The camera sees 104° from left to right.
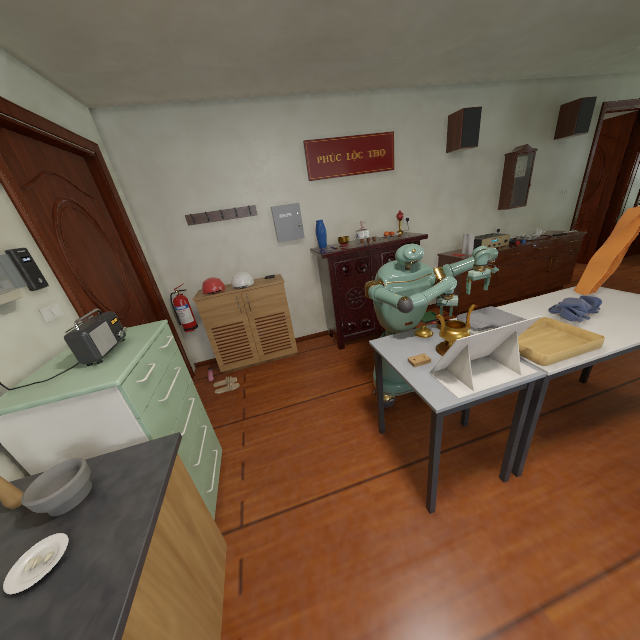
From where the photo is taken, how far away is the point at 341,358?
9.330ft

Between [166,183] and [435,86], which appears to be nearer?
[166,183]

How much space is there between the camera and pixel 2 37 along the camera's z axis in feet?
4.131

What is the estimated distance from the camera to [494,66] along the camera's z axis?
2414 mm

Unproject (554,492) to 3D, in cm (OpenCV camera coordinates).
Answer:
(128.6, 94.6, 137.2)

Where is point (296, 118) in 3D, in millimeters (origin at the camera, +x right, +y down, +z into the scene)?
(-229, -1961, 2433)

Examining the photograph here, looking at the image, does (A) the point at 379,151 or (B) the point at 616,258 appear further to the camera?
(A) the point at 379,151

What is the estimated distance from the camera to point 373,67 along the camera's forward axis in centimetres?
209.2

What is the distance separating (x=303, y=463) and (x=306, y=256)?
6.976 feet

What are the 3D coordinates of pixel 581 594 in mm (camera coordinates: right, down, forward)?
(1078, 1132, 1031)

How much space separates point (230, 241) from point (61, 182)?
127.5cm

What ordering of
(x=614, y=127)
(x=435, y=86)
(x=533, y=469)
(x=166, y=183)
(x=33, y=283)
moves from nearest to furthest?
(x=33, y=283) → (x=533, y=469) → (x=166, y=183) → (x=435, y=86) → (x=614, y=127)

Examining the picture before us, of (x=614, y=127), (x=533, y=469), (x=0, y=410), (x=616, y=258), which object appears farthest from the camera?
(x=614, y=127)

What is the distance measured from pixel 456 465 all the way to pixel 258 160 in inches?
119.56

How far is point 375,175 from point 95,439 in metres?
3.165

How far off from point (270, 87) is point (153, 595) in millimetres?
3137

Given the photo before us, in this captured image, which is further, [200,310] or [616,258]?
[200,310]

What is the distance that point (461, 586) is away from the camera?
109.9cm

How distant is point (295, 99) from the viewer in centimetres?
237.7

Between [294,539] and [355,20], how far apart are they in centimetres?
301.9

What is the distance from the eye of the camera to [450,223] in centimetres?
327.7

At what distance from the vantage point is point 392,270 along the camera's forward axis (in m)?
1.633

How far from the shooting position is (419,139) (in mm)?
2796
